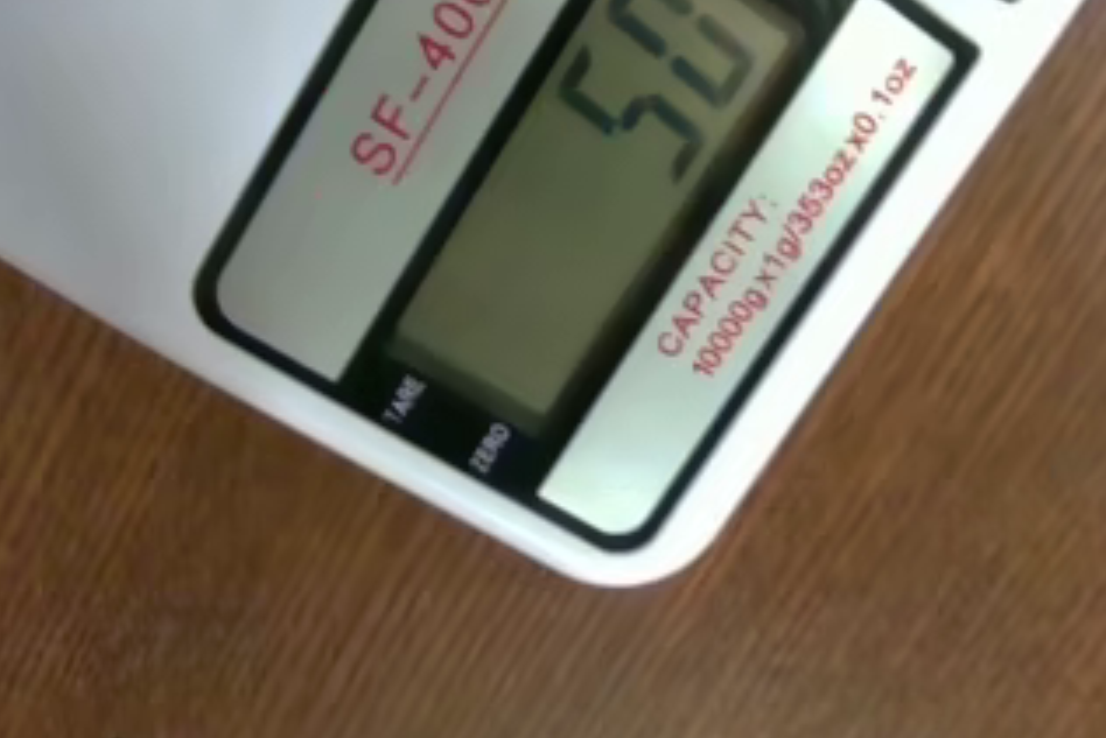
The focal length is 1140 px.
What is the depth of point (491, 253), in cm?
11.9
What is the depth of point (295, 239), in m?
0.116
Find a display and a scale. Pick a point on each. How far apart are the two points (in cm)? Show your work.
Display: at (631, 127), depth ≈ 11.8 cm
Scale: at (477, 110), depth ≈ 11.5 cm
Offset in the image plane ≈ 1.5 cm
Depth offset = 11.8 − 11.5 = 0.3 cm
Total distance = √(offset in the image plane² + depth offset²) = √(1.5² + 0.3²) = 1.5 cm
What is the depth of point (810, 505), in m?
0.147
